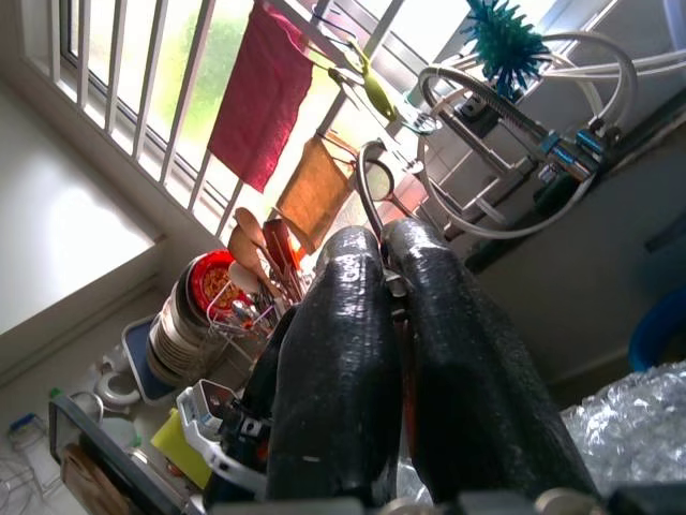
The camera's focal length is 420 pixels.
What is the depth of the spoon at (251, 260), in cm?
84.6
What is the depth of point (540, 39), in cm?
35.2
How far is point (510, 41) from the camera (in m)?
0.362
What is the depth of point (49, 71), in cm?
105.6
